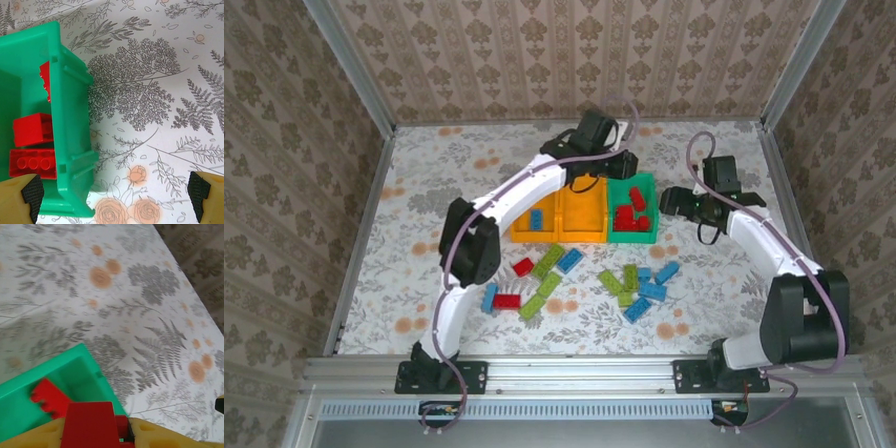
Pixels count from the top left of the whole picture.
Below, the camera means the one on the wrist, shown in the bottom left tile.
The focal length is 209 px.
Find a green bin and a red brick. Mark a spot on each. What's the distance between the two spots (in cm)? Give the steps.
Green bin: at (17, 411), depth ≈ 22.7 cm
Red brick: at (87, 438), depth ≈ 7.0 cm
Difference in the image plane ≈ 8.9 cm
Depth difference = 22.7 - 7.0 = 15.7 cm
Straight-line distance = √(difference in the image plane² + depth difference²) = √(8.9² + 15.7²) = 18.0 cm
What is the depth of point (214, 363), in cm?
40.5
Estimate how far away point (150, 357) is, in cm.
33.8
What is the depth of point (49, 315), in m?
0.28
